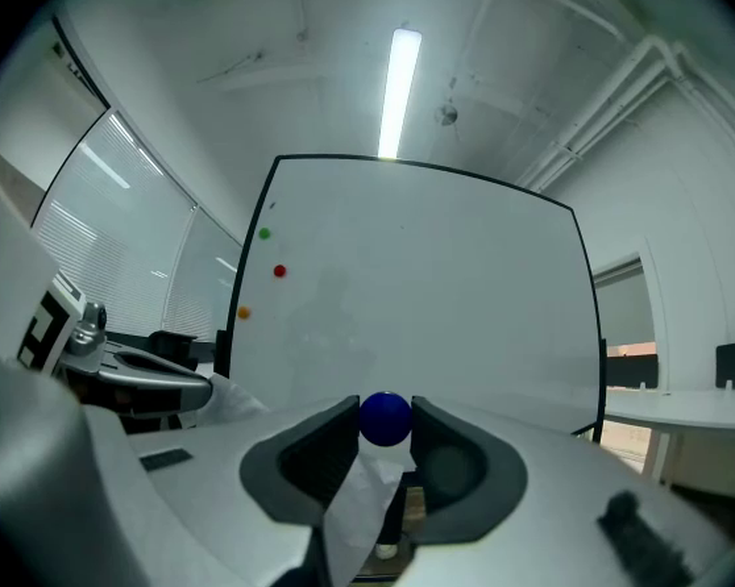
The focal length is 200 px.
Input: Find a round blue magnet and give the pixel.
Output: (386, 417)
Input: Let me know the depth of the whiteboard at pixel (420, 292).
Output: 0.460m
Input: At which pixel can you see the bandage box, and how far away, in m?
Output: No bandage box in view
